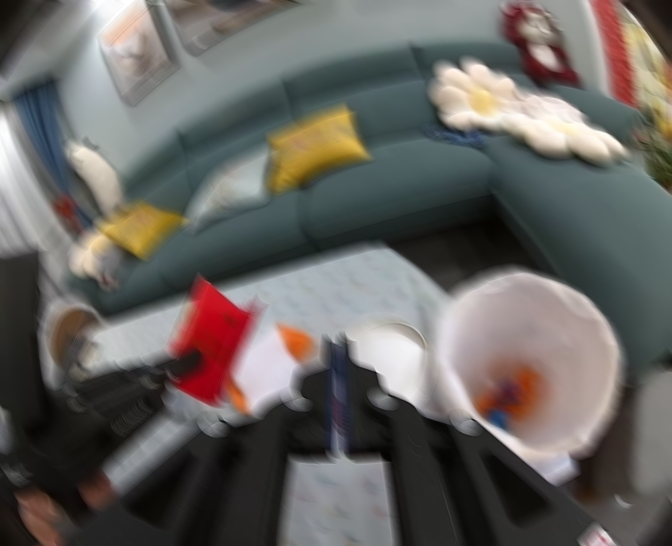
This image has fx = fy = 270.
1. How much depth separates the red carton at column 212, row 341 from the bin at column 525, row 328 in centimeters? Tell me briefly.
16.8 centimeters farther.
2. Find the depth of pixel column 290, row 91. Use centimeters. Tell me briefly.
Pixel column 290, row 91 sits about 117.9 centimeters away.
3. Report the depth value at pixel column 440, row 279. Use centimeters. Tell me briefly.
About 97.2 centimeters from the camera.
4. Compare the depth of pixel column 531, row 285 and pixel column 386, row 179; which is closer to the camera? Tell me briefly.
Should be pixel column 531, row 285.
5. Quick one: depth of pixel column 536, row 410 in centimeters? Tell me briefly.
About 31.5 centimeters from the camera.
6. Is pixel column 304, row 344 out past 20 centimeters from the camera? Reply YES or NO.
YES.
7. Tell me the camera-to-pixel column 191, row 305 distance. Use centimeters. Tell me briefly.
It's roughly 18.1 centimeters from the lens.
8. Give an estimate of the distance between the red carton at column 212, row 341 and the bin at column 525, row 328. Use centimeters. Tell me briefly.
43.7 centimeters or so.
